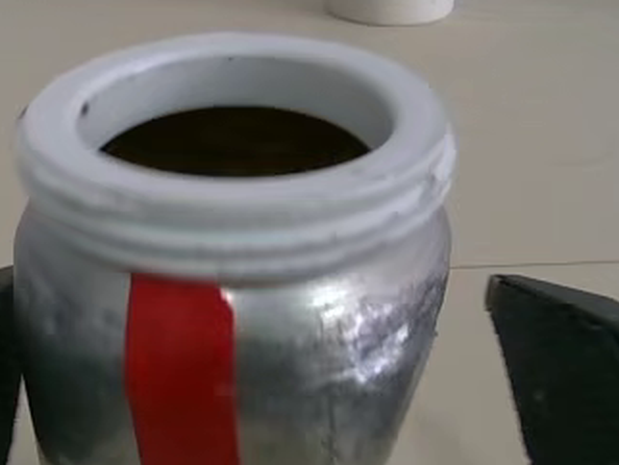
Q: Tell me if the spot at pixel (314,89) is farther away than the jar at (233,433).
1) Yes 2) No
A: 1) Yes
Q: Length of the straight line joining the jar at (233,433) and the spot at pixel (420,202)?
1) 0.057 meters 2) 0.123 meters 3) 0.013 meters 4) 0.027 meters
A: 4) 0.027 meters
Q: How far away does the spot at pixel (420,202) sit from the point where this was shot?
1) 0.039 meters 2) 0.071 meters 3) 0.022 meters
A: 2) 0.071 meters
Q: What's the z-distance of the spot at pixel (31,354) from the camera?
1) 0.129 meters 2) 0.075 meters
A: 2) 0.075 meters
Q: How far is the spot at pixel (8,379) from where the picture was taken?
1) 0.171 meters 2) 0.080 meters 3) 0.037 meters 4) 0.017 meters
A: 2) 0.080 meters
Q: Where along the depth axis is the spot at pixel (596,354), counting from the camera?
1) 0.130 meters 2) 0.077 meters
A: 2) 0.077 meters
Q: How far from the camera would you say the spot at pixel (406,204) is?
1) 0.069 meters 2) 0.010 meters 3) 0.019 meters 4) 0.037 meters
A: 1) 0.069 meters
